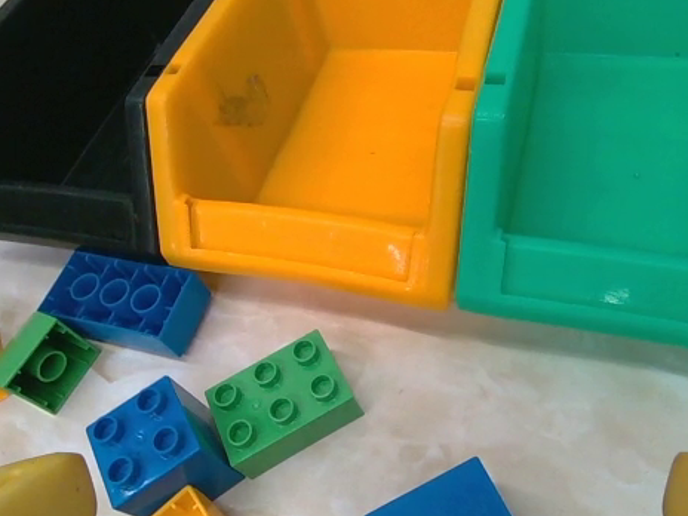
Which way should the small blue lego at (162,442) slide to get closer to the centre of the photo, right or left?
right
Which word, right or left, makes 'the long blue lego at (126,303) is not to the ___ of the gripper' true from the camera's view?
right
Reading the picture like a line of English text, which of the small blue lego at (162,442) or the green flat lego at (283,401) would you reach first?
the small blue lego
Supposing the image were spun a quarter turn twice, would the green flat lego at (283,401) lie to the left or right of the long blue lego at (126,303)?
left
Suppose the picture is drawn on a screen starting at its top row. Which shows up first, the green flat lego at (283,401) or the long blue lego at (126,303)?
the long blue lego
